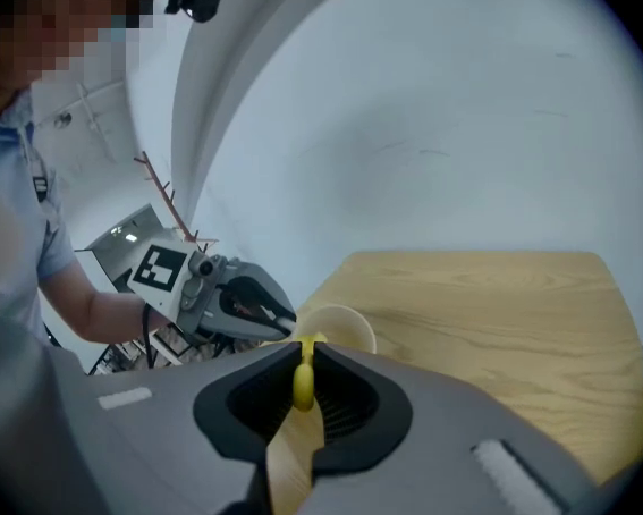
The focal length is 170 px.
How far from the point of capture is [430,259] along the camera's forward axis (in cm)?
33.7

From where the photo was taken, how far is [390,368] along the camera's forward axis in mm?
66

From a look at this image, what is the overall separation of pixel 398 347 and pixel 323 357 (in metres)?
0.185

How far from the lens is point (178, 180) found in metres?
0.910

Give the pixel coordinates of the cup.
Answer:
[348, 326]

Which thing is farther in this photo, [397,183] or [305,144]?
[305,144]

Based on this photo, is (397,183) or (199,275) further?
(397,183)

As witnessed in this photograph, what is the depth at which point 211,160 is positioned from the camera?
693mm

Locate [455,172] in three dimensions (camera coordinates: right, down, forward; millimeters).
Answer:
(242, -151, 250)

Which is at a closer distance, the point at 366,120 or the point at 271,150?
the point at 366,120

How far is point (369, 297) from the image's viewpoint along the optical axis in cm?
32.6

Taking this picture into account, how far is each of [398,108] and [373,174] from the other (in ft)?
0.461

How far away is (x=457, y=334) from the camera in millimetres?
186

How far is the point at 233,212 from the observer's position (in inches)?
34.96

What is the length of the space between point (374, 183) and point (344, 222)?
0.490ft

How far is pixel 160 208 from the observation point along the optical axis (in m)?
1.947

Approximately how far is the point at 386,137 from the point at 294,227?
431 mm

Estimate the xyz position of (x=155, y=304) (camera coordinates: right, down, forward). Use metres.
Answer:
(-0.165, 0.048, 0.125)
